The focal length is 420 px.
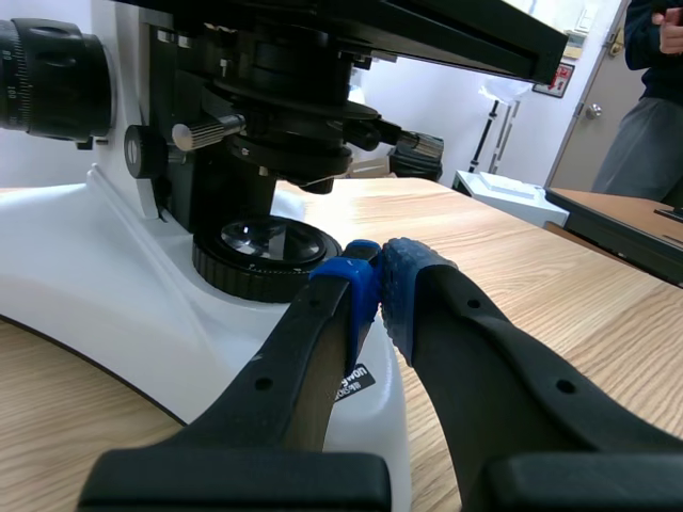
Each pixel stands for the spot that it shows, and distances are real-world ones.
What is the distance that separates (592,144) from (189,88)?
279.0 cm

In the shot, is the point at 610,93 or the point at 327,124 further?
the point at 610,93

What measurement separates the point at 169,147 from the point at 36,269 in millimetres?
84

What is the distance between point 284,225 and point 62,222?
118 mm

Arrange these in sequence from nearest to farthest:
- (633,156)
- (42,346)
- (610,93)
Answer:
(42,346) → (633,156) → (610,93)

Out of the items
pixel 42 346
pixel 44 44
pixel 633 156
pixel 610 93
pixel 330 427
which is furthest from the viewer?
pixel 610 93

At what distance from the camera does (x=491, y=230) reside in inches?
21.90

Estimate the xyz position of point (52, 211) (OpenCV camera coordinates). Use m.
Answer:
(-0.155, -0.028, 0.220)

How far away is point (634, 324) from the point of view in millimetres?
391

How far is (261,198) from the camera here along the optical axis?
0.698 ft

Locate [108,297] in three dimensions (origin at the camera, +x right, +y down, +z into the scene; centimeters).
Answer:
(-10.0, 1.4, 17.6)

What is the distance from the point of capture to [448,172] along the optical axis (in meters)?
2.719

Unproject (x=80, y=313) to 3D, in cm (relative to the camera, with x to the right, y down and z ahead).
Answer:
(-11.6, 2.2, 18.3)

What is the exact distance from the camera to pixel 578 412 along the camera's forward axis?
0.062 meters

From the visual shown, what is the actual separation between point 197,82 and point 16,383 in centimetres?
15.8

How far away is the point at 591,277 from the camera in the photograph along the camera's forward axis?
18.87 inches

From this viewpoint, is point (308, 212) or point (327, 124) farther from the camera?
point (308, 212)

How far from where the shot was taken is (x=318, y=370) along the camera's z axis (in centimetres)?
8.2

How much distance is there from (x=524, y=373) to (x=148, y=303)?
0.486 ft

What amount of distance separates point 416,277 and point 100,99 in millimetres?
183

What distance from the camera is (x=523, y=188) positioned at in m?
2.024

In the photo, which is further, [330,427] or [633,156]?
[633,156]

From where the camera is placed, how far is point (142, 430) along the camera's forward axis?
181mm
